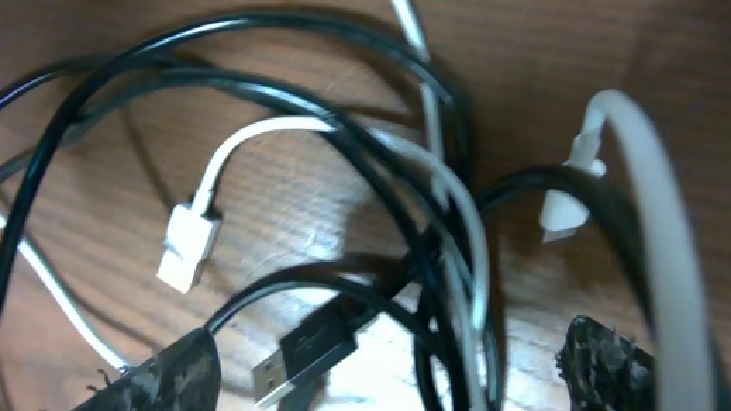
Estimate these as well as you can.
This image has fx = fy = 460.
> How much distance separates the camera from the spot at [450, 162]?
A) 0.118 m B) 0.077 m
A)
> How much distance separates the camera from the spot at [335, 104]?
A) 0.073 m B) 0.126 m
B)
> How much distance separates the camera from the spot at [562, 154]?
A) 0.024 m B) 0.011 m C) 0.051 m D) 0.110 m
D)
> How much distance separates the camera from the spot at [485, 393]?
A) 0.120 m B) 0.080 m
A)
